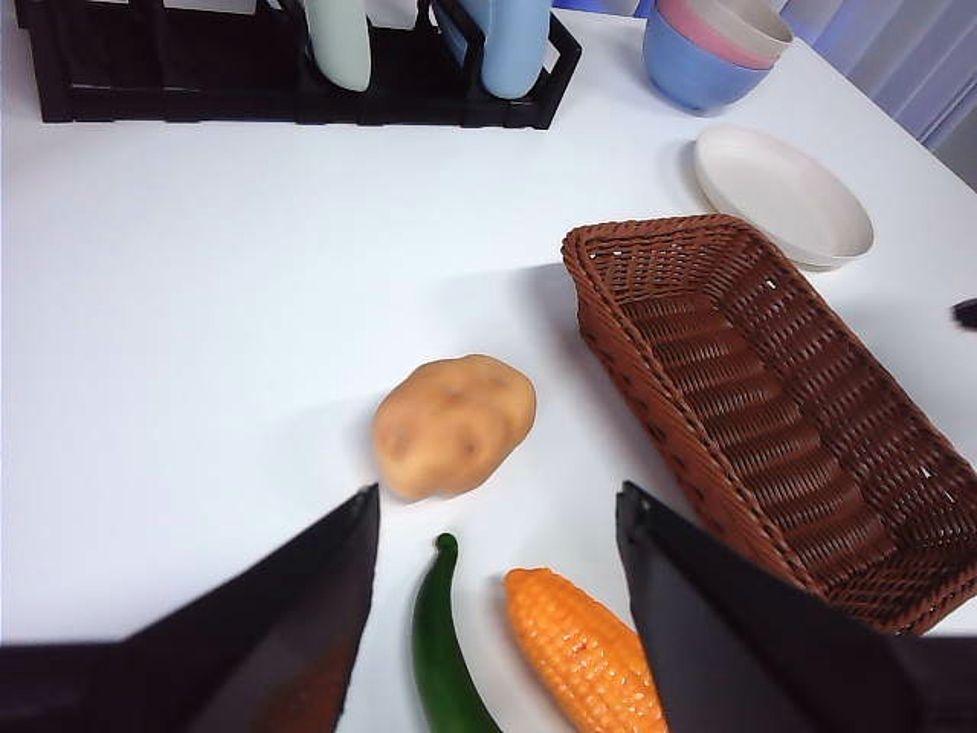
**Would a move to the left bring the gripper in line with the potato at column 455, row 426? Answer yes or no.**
yes

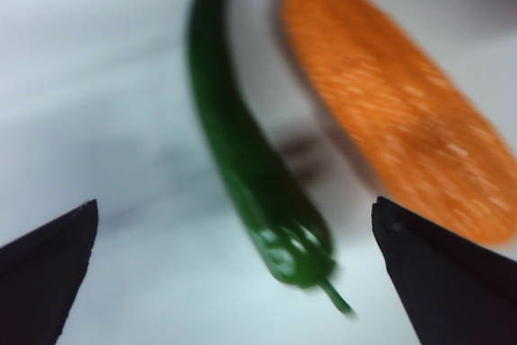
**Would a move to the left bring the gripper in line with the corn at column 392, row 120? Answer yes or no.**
no

